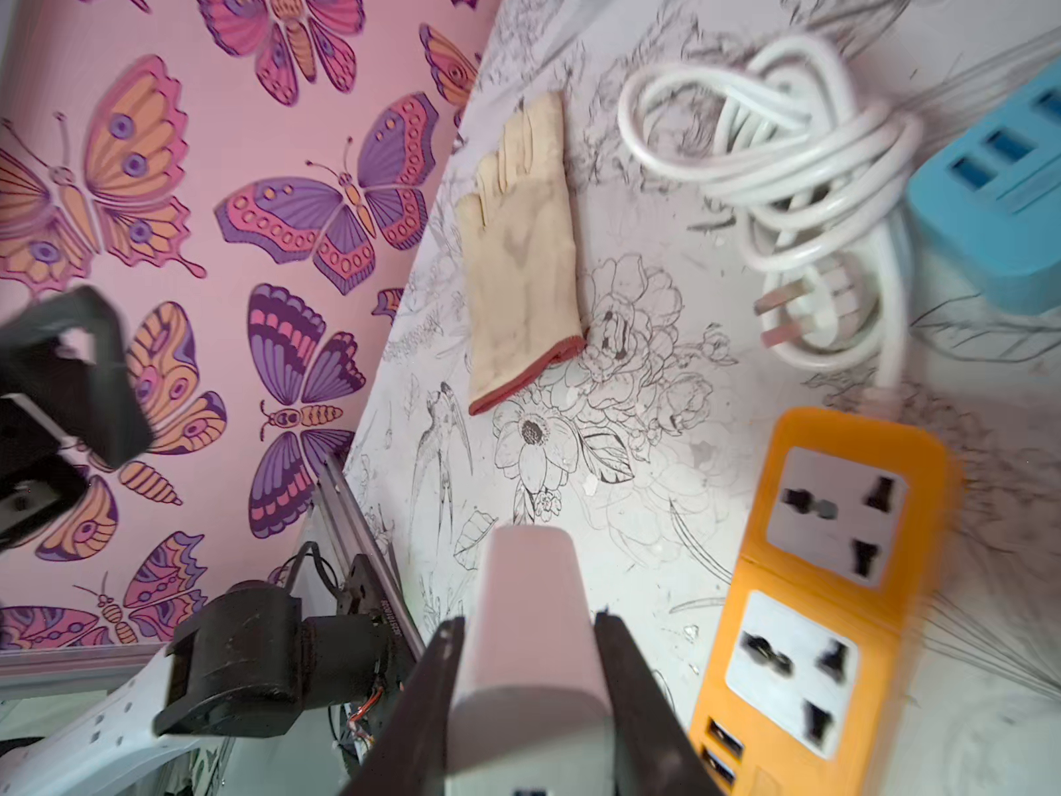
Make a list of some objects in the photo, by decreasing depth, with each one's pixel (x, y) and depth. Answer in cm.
1. beige work glove: [517, 235]; 35.4 cm
2. orange power strip: [816, 646]; 14.2 cm

